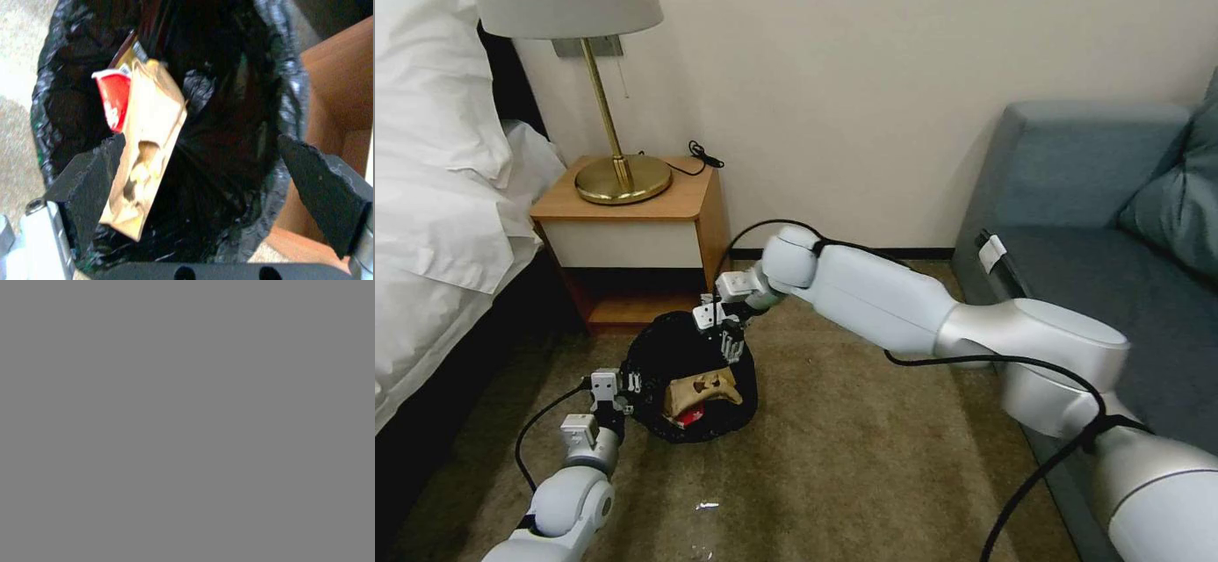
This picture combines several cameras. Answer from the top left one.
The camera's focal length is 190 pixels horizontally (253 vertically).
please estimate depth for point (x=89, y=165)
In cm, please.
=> I'd say 8.3 centimetres.
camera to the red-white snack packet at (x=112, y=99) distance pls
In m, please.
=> Close to 0.293 metres.
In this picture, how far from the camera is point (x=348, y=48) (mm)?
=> 464 millimetres, roughly.
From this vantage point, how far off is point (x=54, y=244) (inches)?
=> Roughly 2.4 inches from the viewpoint.
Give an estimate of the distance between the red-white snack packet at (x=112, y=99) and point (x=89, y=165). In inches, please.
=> 9.0 inches
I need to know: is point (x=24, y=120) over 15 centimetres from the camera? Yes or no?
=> Yes
